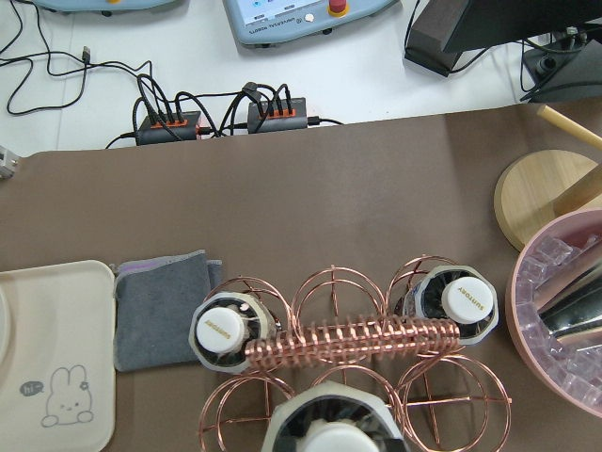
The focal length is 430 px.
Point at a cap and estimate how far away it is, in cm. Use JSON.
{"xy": [467, 298], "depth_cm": 28.9}
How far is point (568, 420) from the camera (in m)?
0.451
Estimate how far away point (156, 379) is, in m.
0.494
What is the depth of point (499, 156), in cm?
55.2
